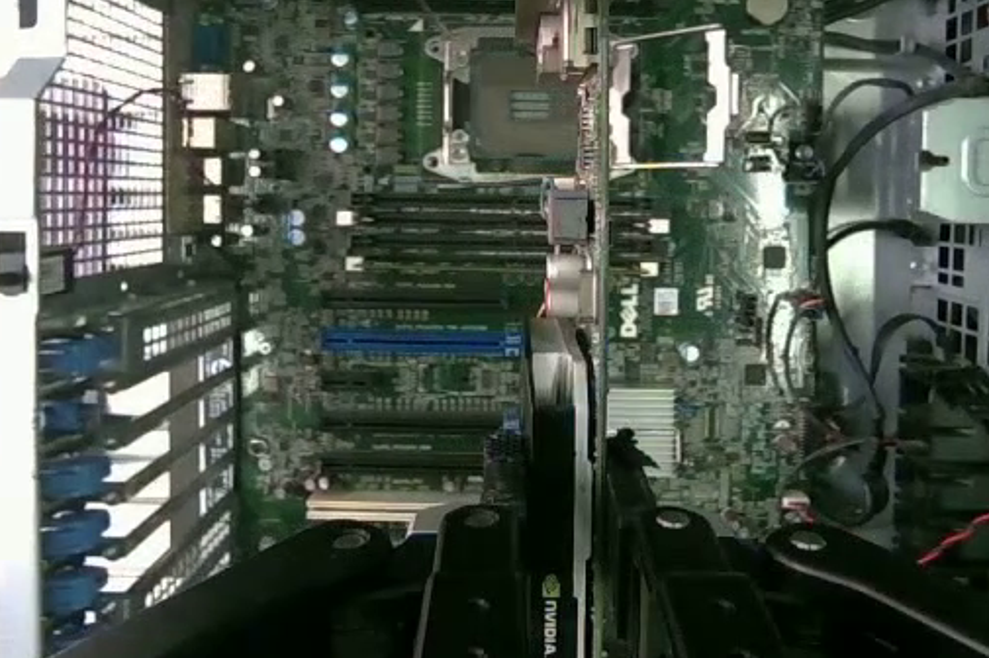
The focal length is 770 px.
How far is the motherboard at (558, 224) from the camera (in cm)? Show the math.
Real size: about 29.4 cm
Endpoints: (197, 236), (804, 217)
Size in the image = sqrt((804 - 197)^2 + (236 - 217)^2) = 607 px
Depth = focal length * real size / size in the image = 770 * 29.4 / 607 = 37.3 cm
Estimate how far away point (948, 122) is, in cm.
29.5
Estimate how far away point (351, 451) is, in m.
0.383
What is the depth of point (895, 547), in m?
0.355
